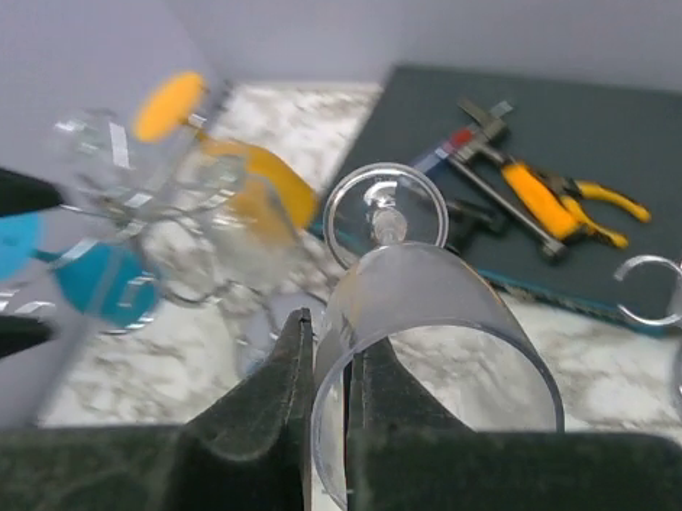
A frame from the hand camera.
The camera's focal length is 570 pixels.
24 centimetres: is the spot at pixel (x=267, y=219) farther than that from the camera? Yes.
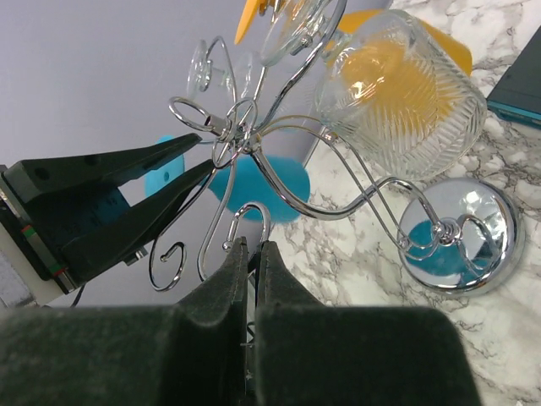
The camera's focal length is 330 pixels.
31 centimetres: is the spot at pixel (x=483, y=52) farther than that from the camera? Yes.
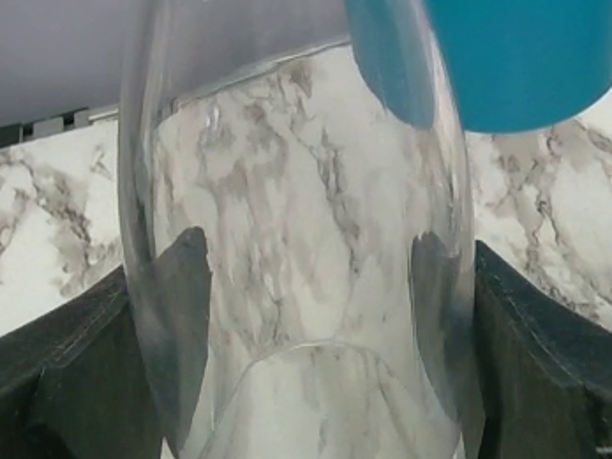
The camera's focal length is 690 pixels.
20 centimetres: is the spot at pixel (x=607, y=239) farther than that from the camera? Yes.
